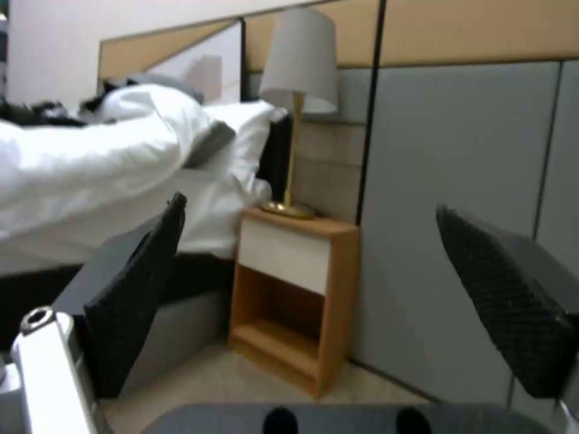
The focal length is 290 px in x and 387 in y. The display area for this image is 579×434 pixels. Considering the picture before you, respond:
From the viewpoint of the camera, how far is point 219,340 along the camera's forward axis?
116.8cm

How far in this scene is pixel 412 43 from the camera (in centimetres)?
105.5

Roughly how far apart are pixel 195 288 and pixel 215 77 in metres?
0.829

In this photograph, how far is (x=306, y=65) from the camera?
98.9 centimetres

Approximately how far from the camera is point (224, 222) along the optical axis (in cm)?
104.1

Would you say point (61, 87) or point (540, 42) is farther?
point (61, 87)

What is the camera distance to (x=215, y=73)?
1446mm

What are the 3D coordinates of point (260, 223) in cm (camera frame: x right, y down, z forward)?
(-10.7, 1.4, 103.3)

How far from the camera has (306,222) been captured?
1004 mm

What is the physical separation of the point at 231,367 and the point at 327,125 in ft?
2.597

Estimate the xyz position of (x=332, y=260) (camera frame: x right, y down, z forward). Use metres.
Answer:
(0.128, 0.100, 0.916)

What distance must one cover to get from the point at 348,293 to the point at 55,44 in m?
2.975

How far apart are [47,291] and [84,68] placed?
2.157 m

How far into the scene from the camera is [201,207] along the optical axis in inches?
37.78

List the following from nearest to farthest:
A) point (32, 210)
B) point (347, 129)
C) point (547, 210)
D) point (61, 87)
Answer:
point (32, 210), point (547, 210), point (347, 129), point (61, 87)

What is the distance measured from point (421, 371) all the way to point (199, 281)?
0.830 metres

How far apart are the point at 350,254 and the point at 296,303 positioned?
33.2 centimetres

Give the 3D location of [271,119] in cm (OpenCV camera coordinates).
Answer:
(-8.3, -31.2, 123.4)

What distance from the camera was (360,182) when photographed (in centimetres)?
115.9

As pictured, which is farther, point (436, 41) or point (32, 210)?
point (436, 41)

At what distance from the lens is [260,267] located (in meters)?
1.037

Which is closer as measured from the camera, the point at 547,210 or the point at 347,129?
the point at 547,210

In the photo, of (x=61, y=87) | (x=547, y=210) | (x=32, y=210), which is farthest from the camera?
(x=61, y=87)
